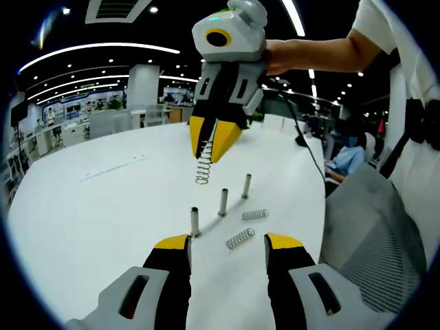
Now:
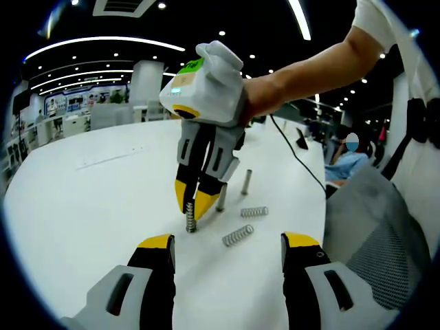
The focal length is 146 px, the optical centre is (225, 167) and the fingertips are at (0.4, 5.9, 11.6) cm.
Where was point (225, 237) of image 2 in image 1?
[228, 241]
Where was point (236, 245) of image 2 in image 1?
[239, 248]
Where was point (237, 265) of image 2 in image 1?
[240, 266]
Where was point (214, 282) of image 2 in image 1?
[219, 283]
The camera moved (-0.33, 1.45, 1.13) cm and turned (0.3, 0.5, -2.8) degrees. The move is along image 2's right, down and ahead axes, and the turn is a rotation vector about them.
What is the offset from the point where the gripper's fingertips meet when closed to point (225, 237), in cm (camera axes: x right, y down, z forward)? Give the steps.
Same point in image 1: (228, 241)
Lens distortion: small
Corrected for the turn = (228, 241) rotated by (-0.3, -0.5, 2.8) degrees = (223, 242)
Disparity in y = 242 - 237 = 5 px, too small to triangulate
Depth ~ 20.1 cm
Right of the camera ~ 0.1 cm
Down from the camera ~ 10.4 cm
Offset = (right, down, depth) - fingertips = (0.1, 10.4, 20.1) - (0.4, 5.9, 11.6) = (-0.3, 4.5, 8.5) cm
Is that point where the fingertips would close? no
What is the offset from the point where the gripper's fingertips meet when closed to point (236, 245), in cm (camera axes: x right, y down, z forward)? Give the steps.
Same point in image 1: (239, 248)
Lens distortion: too large to triangulate
Depth ~ 19.6 cm
Right of the camera ~ 1.7 cm
Down from the camera ~ 11.7 cm
Offset = (right, down, depth) - fingertips = (1.7, 11.7, 19.6) - (0.4, 5.9, 11.6) = (1.3, 5.8, 8.0) cm
Is that point where the fingertips would close? no
